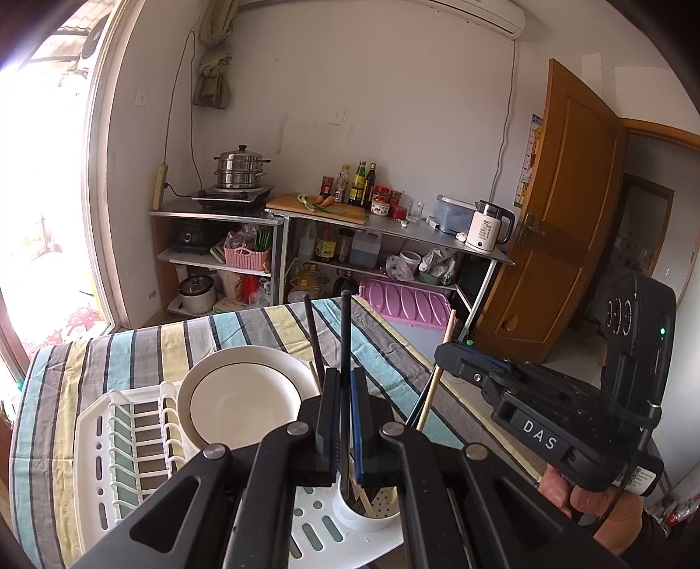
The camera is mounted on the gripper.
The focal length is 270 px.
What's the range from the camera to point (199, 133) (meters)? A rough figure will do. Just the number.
1.17
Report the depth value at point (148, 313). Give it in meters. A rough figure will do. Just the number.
1.23
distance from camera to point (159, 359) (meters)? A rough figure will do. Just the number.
0.34
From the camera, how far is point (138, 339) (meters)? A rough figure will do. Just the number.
0.36
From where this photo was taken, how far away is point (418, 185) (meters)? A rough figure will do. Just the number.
1.41
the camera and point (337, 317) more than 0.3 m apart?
Yep.
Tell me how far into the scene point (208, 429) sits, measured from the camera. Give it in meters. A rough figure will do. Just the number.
0.22
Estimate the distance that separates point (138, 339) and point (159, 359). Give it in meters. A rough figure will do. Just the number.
0.07
